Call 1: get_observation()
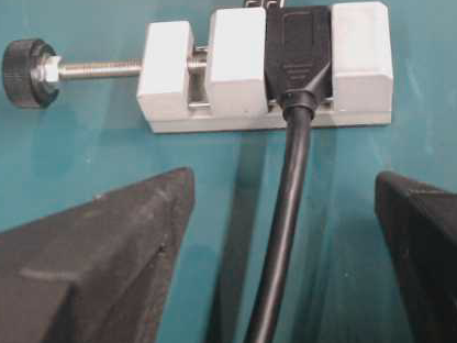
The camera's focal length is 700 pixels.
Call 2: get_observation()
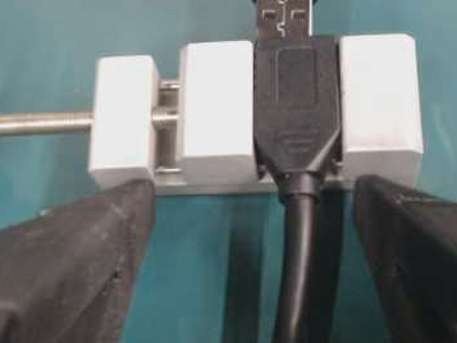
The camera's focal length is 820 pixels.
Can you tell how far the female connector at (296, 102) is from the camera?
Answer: about 14.4 cm
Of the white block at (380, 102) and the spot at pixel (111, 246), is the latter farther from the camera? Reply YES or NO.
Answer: NO
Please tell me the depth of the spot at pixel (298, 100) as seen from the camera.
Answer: about 14.4 cm
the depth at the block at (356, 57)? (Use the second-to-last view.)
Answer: about 15.7 cm
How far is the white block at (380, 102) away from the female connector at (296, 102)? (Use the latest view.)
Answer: about 1.5 cm
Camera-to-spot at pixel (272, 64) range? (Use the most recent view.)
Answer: about 14.9 cm
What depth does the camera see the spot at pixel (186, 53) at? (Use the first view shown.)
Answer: about 17.3 cm
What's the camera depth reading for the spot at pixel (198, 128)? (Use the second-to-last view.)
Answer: about 17.8 cm
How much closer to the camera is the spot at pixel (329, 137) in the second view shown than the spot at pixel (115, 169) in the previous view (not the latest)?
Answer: 4.2 cm
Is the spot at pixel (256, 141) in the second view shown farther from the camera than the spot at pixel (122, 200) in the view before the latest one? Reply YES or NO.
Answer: YES
